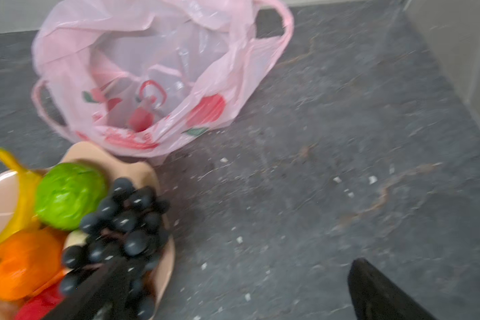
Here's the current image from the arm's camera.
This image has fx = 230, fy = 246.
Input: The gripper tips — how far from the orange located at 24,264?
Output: The orange located at 24,264 is 22.3 cm away.
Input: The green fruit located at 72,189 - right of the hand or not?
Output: Nope.
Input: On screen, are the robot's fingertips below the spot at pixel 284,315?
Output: Nope.
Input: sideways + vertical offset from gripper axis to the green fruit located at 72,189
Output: You'd move 17.3 cm to the left and 6.5 cm down.
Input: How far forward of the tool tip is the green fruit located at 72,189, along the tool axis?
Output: Looks like 13.1 cm.
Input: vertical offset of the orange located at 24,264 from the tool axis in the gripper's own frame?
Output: For the arm to point straight at the orange located at 24,264, its up/down shift in the gripper's frame is 9.6 cm down.
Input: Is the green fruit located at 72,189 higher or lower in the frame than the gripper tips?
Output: The green fruit located at 72,189 is higher in the frame.
